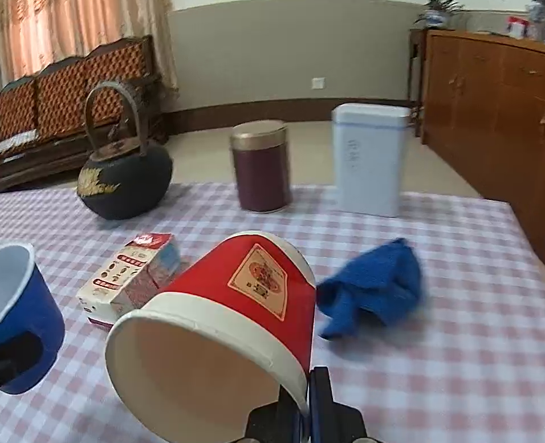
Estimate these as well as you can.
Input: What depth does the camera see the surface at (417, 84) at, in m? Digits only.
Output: 2.15
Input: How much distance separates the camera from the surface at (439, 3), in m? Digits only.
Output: 1.81
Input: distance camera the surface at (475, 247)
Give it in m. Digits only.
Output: 0.33
